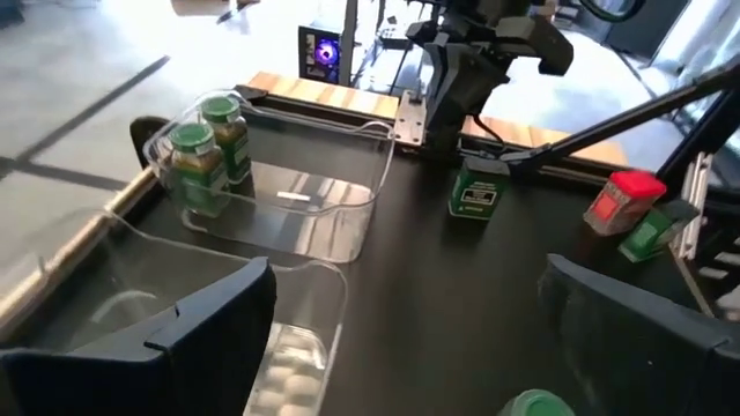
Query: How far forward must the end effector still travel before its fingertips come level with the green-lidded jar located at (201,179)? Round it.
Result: ~12 in
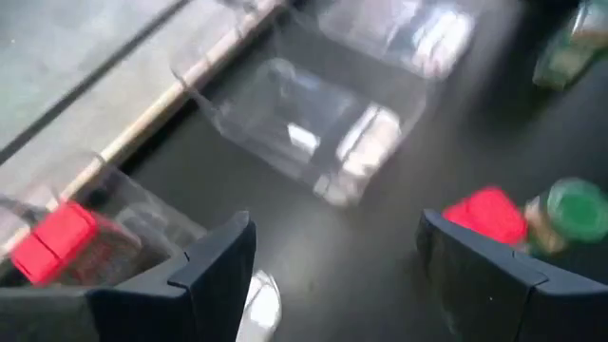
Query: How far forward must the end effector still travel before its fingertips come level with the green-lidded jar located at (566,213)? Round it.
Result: ~4 in
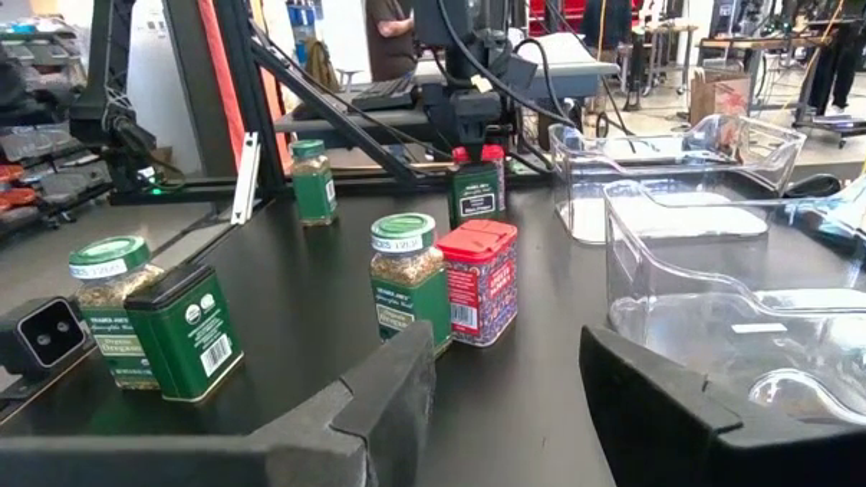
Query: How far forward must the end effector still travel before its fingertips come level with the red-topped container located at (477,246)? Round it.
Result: ~9 in
